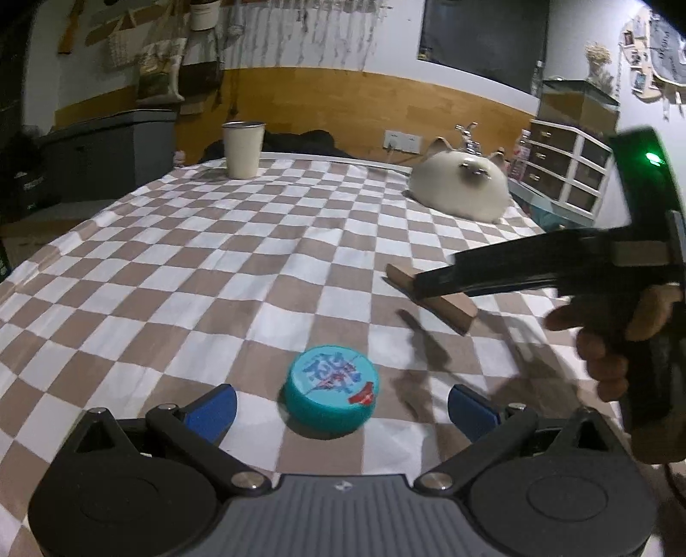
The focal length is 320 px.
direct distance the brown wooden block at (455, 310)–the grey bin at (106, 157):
1.472m.
